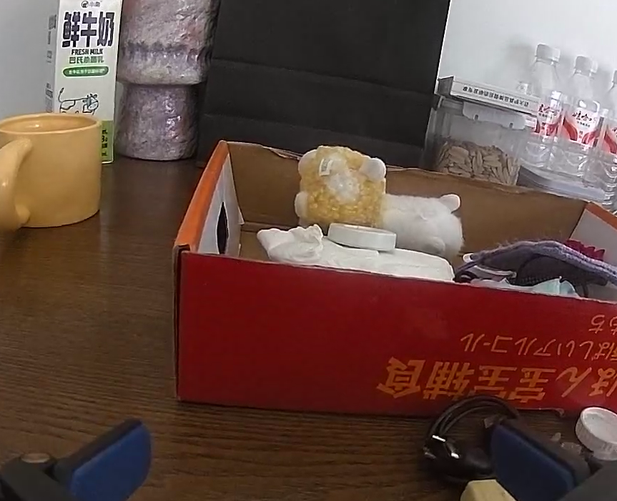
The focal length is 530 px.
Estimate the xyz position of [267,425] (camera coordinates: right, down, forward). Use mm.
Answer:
(-18, 73, 215)

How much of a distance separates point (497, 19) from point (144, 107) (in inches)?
18.39

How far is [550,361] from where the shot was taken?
223mm

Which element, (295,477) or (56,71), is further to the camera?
(56,71)

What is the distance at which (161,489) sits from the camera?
0.568ft

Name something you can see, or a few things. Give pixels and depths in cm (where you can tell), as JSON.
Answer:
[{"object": "yellow mug", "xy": [46, 174], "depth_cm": 36.4}, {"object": "black paper bag", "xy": [332, 31], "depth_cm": 55.7}, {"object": "coiled black cable", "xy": [461, 439]}, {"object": "milk carton", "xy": [86, 46], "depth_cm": 50.9}, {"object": "box", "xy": [397, 346], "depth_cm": 21.3}]

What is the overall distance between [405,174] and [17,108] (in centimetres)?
59.6

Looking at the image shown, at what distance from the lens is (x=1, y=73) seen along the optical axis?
671 mm

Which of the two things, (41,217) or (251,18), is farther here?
(251,18)

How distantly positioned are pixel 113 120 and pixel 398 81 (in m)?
0.32

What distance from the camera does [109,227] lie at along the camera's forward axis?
15.66 inches

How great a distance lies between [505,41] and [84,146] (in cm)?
55.1

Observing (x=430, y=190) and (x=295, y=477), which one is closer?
(x=295, y=477)

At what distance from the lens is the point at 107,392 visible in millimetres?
219

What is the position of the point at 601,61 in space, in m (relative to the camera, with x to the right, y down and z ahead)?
(0.414, -0.279, 0.648)

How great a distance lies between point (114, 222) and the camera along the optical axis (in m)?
0.41

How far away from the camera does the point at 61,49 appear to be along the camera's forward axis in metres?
0.50

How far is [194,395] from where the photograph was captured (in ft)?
0.72
